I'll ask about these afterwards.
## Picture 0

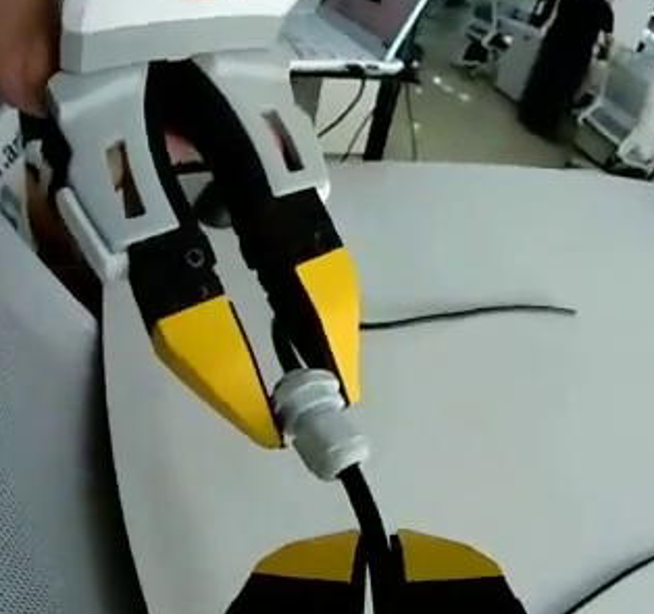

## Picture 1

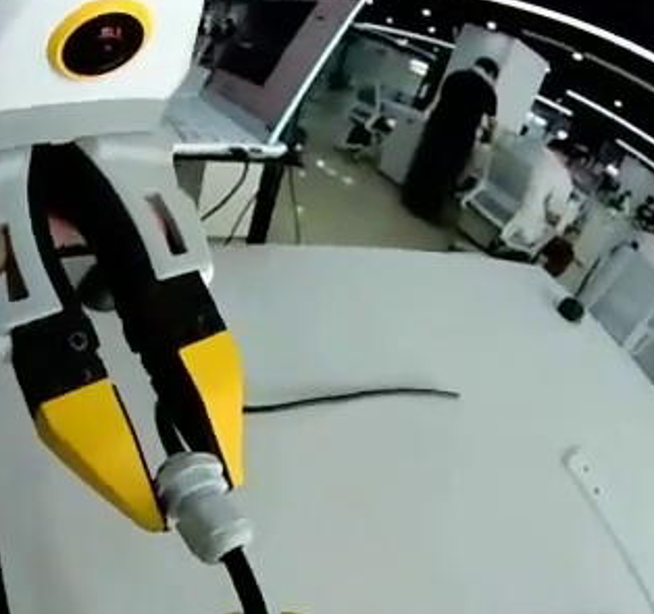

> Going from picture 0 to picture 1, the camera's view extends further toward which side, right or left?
right
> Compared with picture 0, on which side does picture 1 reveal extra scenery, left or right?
right
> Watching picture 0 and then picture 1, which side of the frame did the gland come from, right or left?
right
